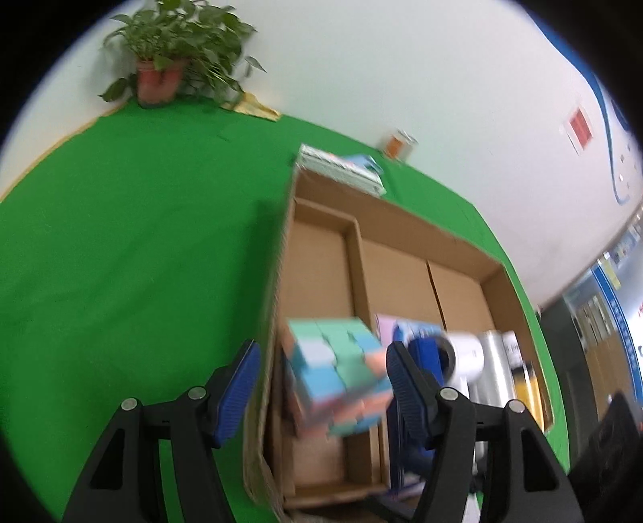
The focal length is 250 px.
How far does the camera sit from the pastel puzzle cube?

About 4.7 inches.

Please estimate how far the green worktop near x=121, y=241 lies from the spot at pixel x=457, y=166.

About 40.5 inches.

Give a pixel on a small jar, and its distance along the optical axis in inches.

x=398, y=143, 26.5 inches

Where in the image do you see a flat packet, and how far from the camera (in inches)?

x=342, y=171, 17.2 inches

